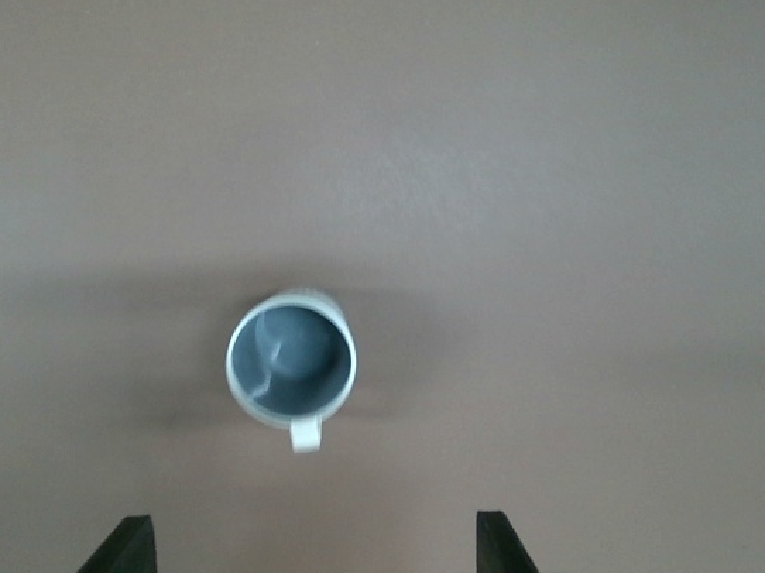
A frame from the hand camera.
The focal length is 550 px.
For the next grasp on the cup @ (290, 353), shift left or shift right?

Left

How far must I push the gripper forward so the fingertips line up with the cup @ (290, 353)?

About 27.7 centimetres

